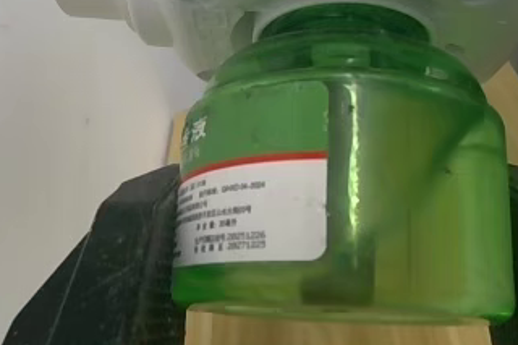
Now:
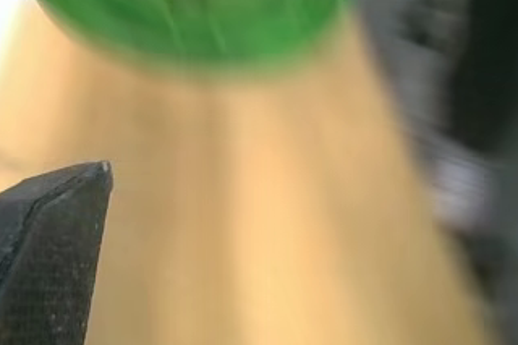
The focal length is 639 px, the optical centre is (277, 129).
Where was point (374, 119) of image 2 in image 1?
out of view
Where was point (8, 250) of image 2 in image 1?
on the gripper
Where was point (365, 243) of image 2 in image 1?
out of view
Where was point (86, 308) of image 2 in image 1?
on the gripper
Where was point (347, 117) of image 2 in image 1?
out of view
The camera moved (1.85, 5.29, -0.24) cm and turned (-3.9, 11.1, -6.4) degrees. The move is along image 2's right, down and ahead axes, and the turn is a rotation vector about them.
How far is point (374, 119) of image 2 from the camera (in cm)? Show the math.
Match in image 1: out of view, so can't triangulate
Estimated depth: about 39.8 cm
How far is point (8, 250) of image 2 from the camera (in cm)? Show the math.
Match in image 1: it moves with the camera, so can't triangulate
Estimated depth: about 6.8 cm
